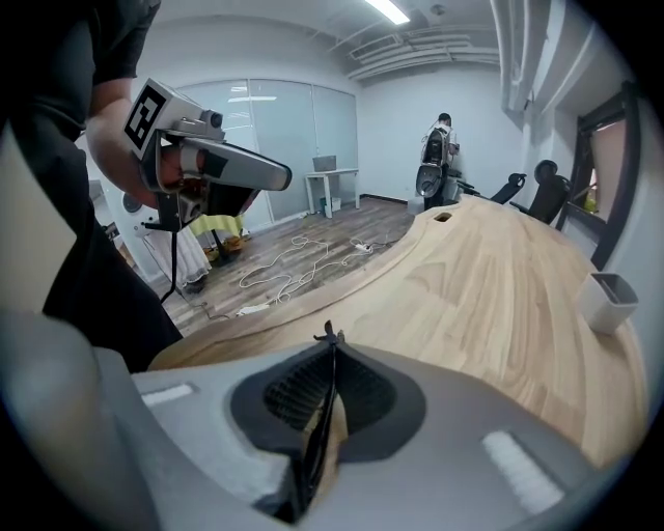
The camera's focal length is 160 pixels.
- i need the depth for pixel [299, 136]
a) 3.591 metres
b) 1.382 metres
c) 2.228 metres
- c
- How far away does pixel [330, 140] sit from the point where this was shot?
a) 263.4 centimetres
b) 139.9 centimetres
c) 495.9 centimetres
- a
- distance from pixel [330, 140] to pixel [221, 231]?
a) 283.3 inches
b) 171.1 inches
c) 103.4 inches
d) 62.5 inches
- c
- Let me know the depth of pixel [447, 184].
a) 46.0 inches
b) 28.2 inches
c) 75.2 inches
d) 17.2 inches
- c
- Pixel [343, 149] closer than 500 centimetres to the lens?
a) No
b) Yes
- b
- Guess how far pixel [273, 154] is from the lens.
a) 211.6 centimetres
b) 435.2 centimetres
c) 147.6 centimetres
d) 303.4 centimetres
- a
